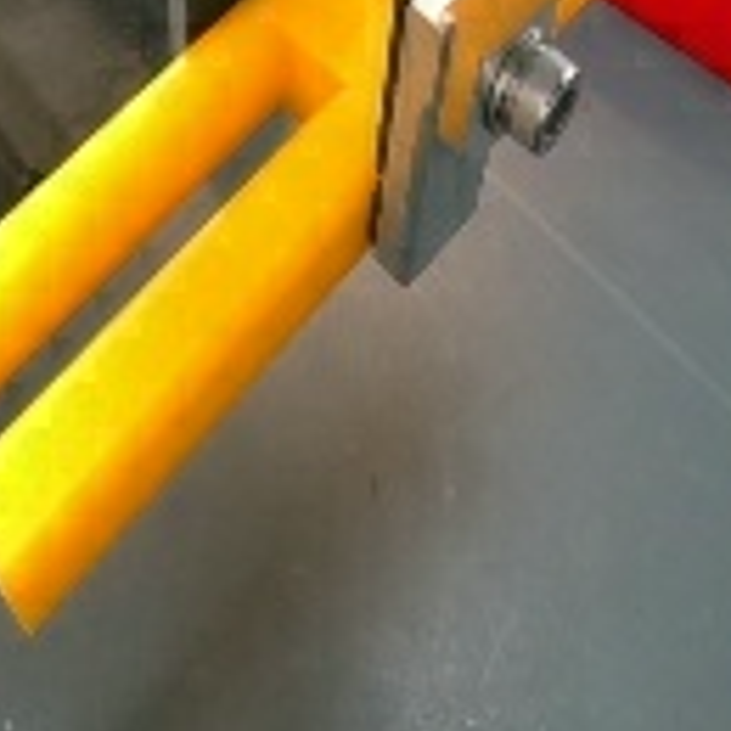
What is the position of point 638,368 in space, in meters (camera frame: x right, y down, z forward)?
(0.079, 0.000, 0.270)

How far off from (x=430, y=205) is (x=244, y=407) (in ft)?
0.446

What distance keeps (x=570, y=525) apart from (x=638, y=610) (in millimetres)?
23

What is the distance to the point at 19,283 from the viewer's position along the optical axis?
4.88 inches

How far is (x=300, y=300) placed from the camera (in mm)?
128

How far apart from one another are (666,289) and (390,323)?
86mm

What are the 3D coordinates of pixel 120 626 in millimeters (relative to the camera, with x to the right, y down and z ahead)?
(-62, 50, 221)

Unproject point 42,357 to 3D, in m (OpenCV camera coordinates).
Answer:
(-0.095, -0.002, 0.252)

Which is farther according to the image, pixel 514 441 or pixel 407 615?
pixel 514 441

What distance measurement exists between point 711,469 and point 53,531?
0.201m

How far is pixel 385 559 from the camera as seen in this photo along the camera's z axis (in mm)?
237

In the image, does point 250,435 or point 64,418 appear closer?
point 64,418

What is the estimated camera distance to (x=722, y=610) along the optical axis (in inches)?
9.47

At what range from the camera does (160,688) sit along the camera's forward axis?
21.6 cm

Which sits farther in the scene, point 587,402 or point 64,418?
point 587,402

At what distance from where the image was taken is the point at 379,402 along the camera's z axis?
25.7cm

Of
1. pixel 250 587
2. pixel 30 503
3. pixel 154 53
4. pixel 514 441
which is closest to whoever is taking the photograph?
pixel 30 503

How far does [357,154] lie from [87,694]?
135 mm

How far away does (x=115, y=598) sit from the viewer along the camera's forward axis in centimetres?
22.4

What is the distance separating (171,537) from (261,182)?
0.400ft

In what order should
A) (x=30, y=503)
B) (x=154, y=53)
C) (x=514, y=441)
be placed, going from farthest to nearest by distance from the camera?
(x=154, y=53) → (x=514, y=441) → (x=30, y=503)

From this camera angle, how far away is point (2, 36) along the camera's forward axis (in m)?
0.297

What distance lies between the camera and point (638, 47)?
33.1cm
